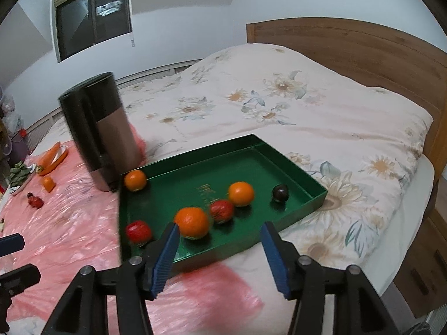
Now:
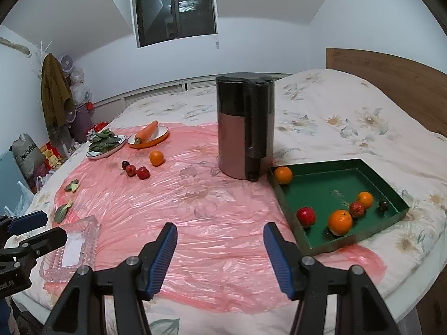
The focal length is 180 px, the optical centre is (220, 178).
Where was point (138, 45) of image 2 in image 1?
[59, 60]
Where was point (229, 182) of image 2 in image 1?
[93, 197]
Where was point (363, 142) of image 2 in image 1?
[270, 112]
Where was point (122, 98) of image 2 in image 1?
[50, 117]
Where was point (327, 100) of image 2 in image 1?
[232, 75]
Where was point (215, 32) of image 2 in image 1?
[130, 30]
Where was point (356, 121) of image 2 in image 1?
[265, 90]
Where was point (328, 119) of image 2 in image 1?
[230, 96]
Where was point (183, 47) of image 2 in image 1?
[100, 52]
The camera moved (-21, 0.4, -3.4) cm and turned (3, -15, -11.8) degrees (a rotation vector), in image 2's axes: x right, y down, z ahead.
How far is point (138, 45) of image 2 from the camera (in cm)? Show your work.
In image 1: (59, 60)
Lens distortion: too large to triangulate
Estimated depth: about 150.3 cm
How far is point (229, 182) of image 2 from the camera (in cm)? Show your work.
In image 1: (93, 197)
Lens distortion: too large to triangulate
Estimated depth: about 40.6 cm
